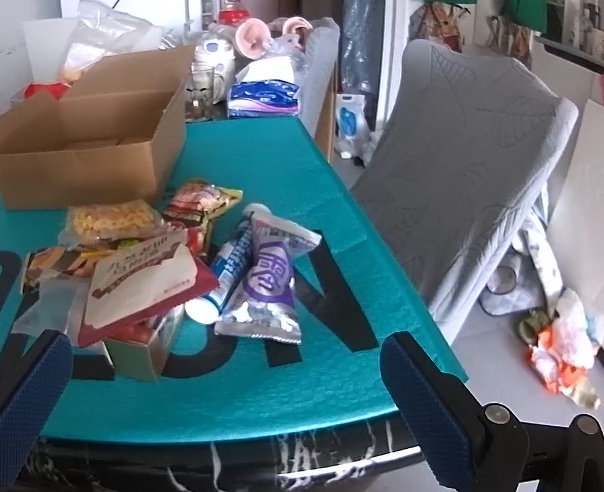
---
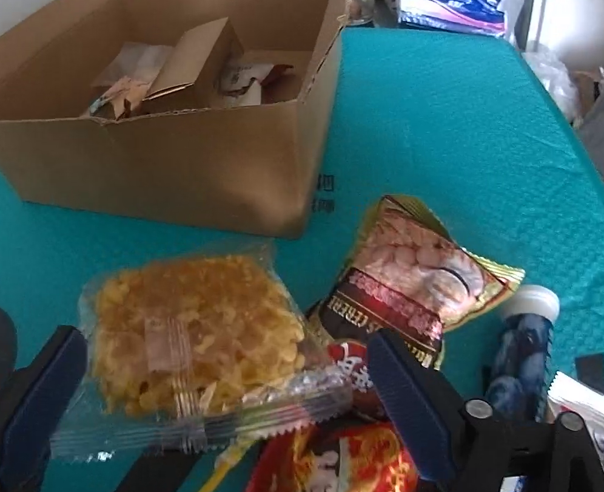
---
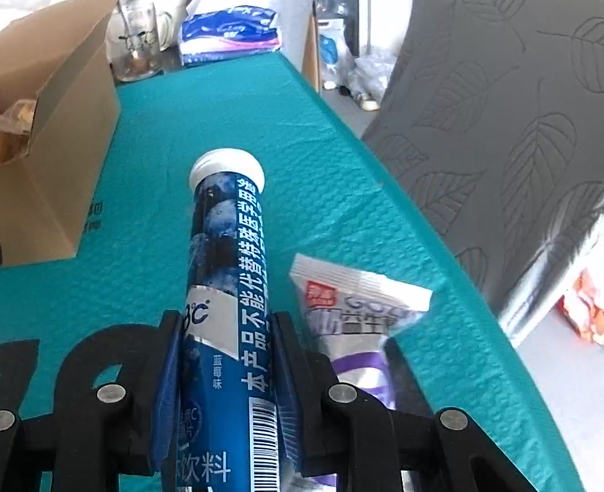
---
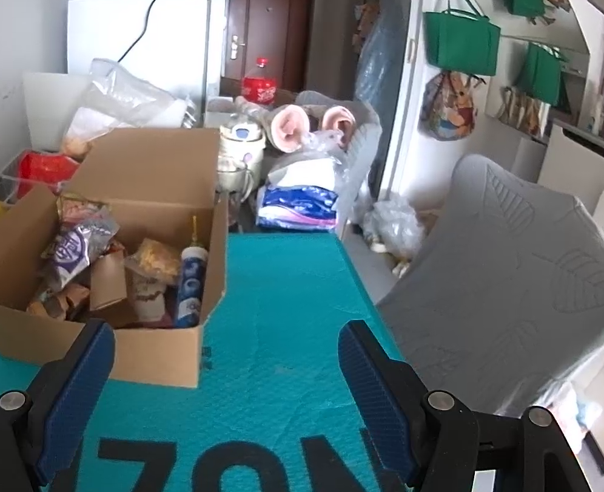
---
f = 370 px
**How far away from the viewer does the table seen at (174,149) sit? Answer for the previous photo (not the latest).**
0.314 m.

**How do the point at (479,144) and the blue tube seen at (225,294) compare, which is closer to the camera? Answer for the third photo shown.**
The blue tube seen at (225,294).

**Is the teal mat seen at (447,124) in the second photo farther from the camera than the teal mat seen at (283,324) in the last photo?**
No.

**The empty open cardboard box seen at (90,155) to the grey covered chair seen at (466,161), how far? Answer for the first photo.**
0.517 m.

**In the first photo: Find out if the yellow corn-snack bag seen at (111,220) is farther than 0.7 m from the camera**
No.

